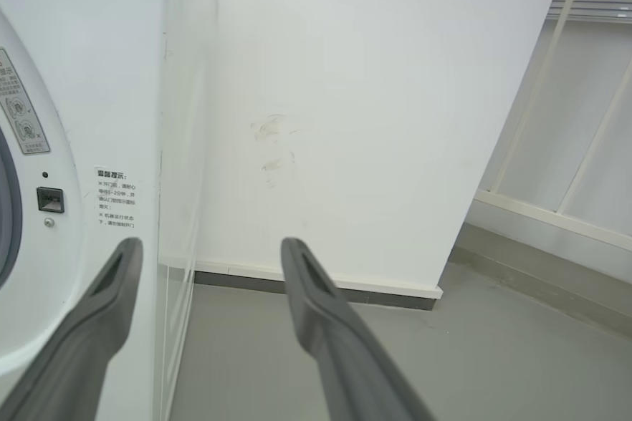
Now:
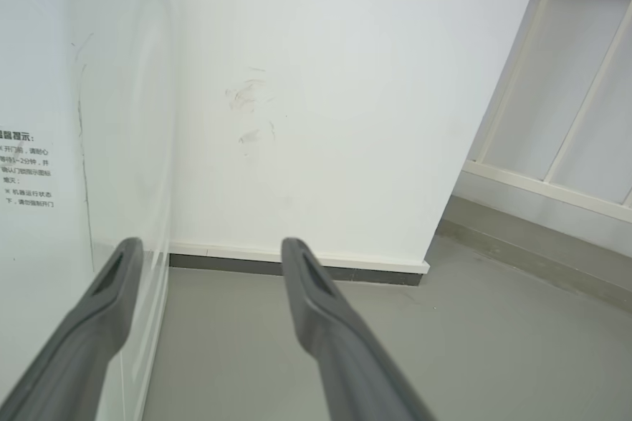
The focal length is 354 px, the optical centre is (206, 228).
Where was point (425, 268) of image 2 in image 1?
[438, 293]
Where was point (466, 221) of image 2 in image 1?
[481, 249]
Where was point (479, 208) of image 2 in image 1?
[494, 237]
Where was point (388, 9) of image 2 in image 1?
[402, 54]
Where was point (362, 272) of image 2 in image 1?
[377, 295]
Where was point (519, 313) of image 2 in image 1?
[531, 340]
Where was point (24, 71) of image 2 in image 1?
[126, 130]
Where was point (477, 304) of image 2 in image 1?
[489, 330]
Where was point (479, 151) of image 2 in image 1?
[493, 181]
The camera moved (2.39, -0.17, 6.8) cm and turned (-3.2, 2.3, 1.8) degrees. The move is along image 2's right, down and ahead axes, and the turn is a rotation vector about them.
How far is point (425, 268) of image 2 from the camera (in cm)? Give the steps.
Match in image 1: (438, 293)
Lens distortion: small
With the camera's turn undone = (438, 293) rotated by (3.2, -2.3, -1.8) degrees = (418, 265)
Shift in x = 418 - 425 = -7 px, too small to triangulate
Depth by eye ≈ 96.9 cm
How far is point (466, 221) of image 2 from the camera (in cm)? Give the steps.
Match in image 1: (481, 249)
Lens distortion: small
With the camera's turn undone = (481, 249) rotated by (3.2, -2.3, -1.8) degrees = (459, 221)
Shift in x = 459 - 466 = -7 px, too small to triangulate
Depth by eye ≈ 126.0 cm
